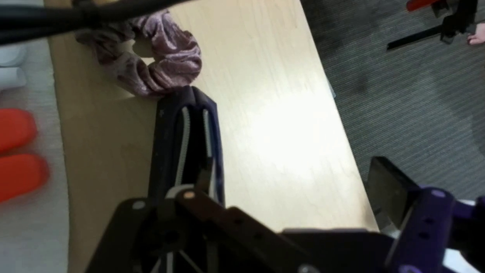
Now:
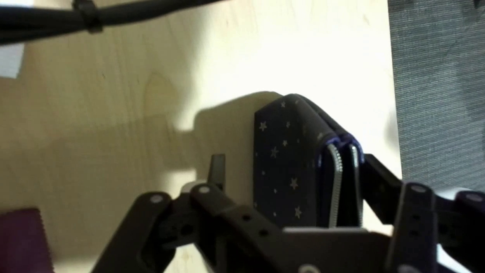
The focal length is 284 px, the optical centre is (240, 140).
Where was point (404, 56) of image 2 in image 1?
[380, 74]
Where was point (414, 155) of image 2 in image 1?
[411, 163]
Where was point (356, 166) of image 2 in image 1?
moved
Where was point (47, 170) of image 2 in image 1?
out of view
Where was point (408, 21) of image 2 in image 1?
[377, 42]
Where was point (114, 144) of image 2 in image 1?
out of view
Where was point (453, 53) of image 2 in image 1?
[426, 62]
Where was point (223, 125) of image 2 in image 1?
hidden
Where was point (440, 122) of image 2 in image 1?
[429, 127]
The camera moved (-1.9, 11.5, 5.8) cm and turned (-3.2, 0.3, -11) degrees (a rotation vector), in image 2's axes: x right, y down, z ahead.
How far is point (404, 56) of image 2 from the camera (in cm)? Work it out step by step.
In image 1: (380, 74)
Lens distortion: small
With the camera's turn undone = (380, 74) rotated by (3.2, -0.3, 11) degrees = (391, 86)
Shift in y = 86 - 56 = 30 px
Pixels from centre = 86 - 140 = -54 px
Depth = (focal length · move down - pixels from centre · move ahead) / shift = (284 · 11.5 - (-54) · 5.8) / 30 = (3266 - (-313.2)) / 30 = 3579.2 / 30 = 119.3 cm
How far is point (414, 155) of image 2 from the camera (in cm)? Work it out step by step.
In image 1: (411, 163)
Lens distortion: small
With the camera's turn undone = (411, 163) rotated by (3.2, -0.3, 11) degrees = (402, 179)
Shift in y = 179 - 155 = 24 px
Pixels from centre = 179 - 140 = 39 px
Depth = (focal length · move down - pixels from centre · move ahead) / shift = (284 · 11.5 - 39 · 5.8) / 24 = (3266 - 226.2) / 24 = 3039.8 / 24 = 126.7 cm
